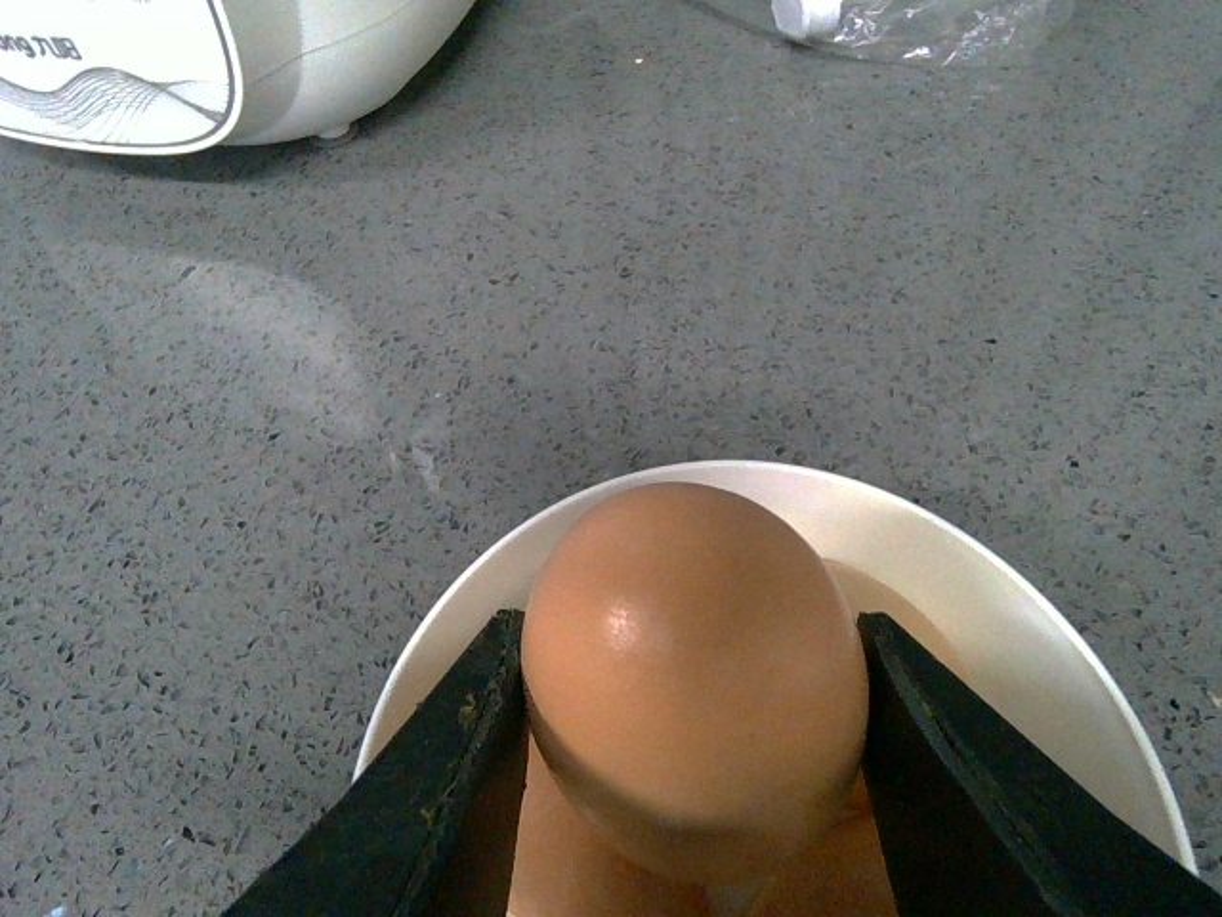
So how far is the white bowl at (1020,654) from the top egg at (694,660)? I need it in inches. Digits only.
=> 3.0
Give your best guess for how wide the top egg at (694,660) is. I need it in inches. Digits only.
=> 1.5
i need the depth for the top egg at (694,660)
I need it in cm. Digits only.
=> 7.8
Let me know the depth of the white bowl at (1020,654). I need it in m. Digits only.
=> 0.124
